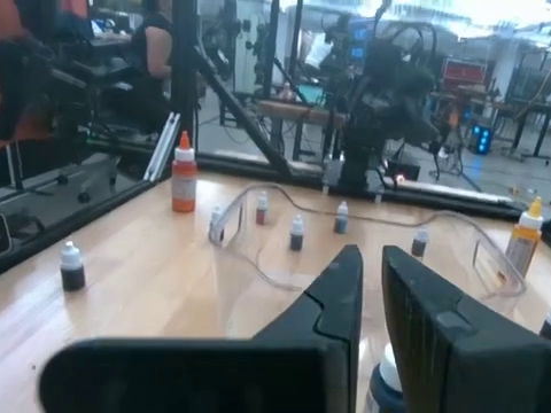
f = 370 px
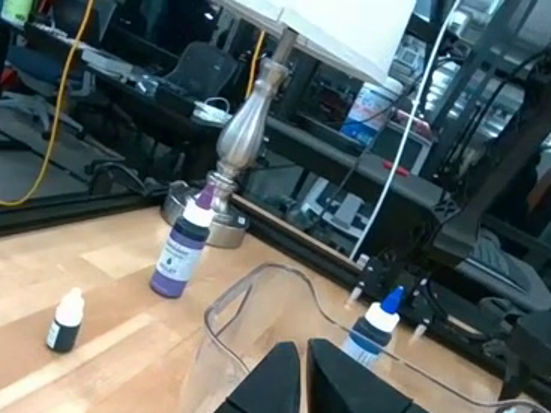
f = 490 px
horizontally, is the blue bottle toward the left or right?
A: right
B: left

B

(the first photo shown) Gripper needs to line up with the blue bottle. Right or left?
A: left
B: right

B

